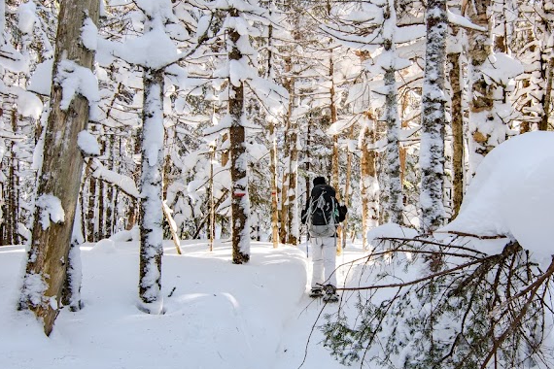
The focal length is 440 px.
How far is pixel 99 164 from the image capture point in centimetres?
823

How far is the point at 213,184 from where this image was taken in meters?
13.7

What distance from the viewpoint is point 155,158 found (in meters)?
6.50

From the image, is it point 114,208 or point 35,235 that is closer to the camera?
point 35,235

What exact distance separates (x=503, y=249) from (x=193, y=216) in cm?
1947

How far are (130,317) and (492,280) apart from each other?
14.3ft

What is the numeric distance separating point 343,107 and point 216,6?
20.0 ft

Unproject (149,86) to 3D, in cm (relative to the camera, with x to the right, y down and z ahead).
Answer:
(-178, -139, 664)

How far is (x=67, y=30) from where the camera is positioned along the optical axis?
16.3 feet

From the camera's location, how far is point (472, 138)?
5536 millimetres

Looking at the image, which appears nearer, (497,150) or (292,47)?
(497,150)

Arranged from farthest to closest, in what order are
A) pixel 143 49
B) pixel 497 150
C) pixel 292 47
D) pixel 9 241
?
pixel 9 241 > pixel 292 47 > pixel 143 49 > pixel 497 150

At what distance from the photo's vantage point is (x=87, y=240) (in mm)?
25561

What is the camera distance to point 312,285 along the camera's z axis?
9984 millimetres

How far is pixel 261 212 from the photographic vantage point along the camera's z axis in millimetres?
22606

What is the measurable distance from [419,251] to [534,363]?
224cm

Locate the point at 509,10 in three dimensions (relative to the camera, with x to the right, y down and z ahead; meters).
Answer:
(5.05, -3.78, 8.97)

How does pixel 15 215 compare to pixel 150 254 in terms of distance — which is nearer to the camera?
pixel 150 254

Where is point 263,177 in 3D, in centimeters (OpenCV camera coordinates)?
(-51, -34, 2134)

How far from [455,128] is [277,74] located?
36.2 feet

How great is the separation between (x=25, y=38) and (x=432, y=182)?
39.8ft

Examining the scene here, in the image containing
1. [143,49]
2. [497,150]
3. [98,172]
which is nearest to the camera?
[497,150]

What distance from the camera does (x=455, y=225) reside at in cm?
257
